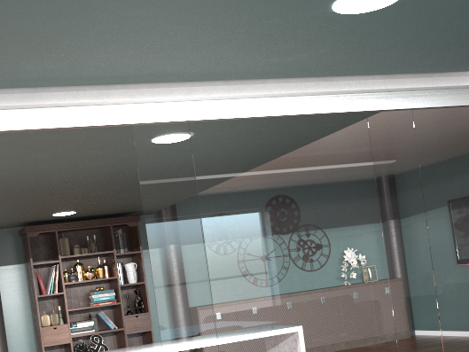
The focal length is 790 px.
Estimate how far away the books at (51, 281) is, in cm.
898.0
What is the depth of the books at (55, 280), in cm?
899.1
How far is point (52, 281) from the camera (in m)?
8.939
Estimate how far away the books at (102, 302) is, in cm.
919.5
